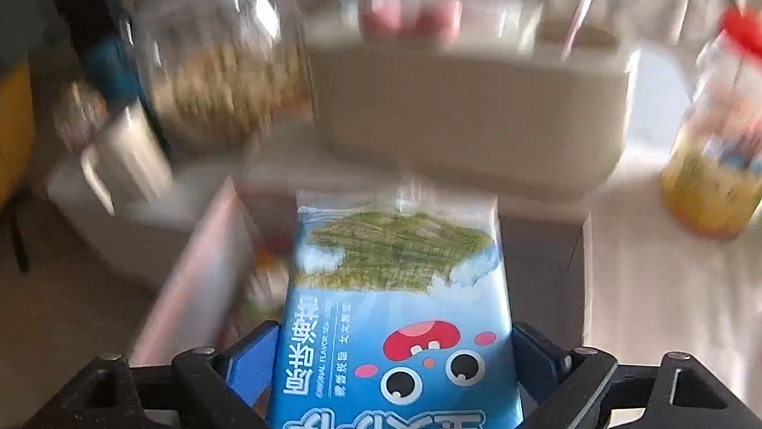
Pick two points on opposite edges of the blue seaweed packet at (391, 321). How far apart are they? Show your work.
Real size: about 7.0 cm
Endpoints: (281, 321), (510, 322)
Apparent size = sqrt((510 - 281)^2 + (322 - 321)^2) = 229 px
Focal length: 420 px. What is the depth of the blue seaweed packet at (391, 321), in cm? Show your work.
Distance from the camera = focal length * real size / apparent size = 420 * 7.0 / 229 = 12.8 cm
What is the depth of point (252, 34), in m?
0.51
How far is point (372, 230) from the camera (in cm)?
15.2
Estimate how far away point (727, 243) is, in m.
0.23
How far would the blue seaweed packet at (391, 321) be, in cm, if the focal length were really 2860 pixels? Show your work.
Distance from the camera = focal length * real size / apparent size = 2860 * 7.0 / 229 = 87.4 cm
